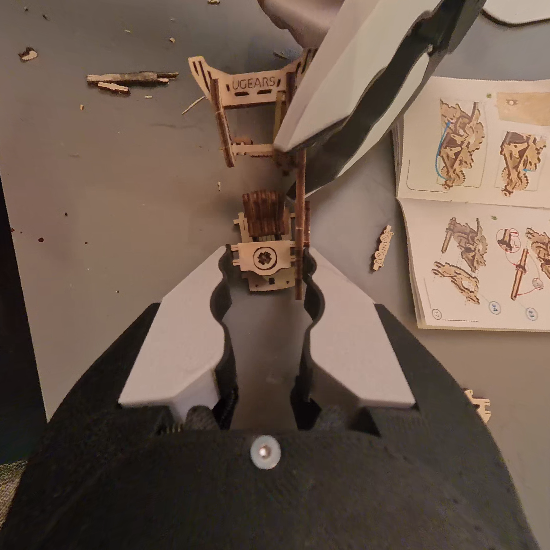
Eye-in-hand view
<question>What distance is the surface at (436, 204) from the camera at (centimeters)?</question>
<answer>17.7cm.</answer>
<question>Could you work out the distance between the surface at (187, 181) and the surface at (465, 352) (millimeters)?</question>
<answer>201mm.</answer>
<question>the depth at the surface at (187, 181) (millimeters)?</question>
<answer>160mm.</answer>
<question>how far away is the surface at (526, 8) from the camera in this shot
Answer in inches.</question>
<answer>9.3in.</answer>
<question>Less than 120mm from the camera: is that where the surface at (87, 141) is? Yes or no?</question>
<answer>No.</answer>
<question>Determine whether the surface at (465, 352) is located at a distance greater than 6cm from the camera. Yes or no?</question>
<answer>Yes.</answer>
